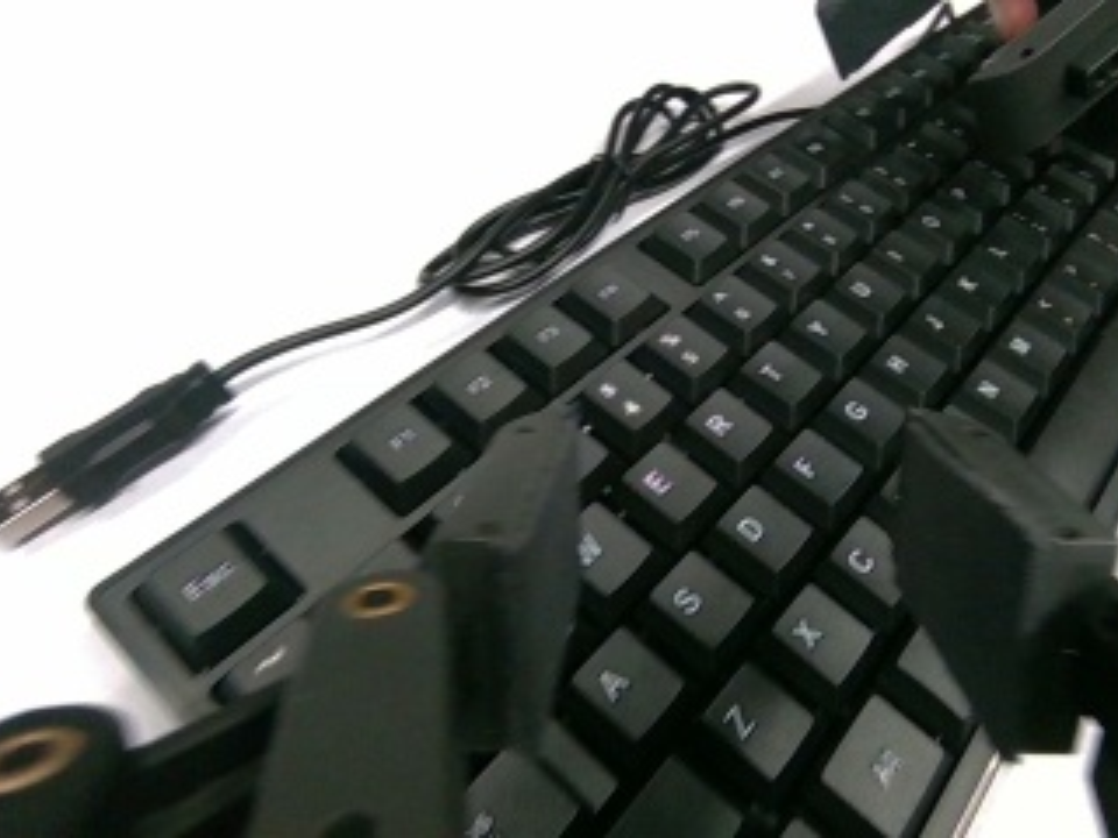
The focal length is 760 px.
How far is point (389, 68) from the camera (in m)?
0.254
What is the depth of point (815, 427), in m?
0.160
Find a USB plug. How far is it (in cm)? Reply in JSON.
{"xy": [96, 462], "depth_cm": 14.2}
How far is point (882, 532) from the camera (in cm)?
14.3
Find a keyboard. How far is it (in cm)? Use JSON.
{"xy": [889, 274], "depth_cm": 18.9}
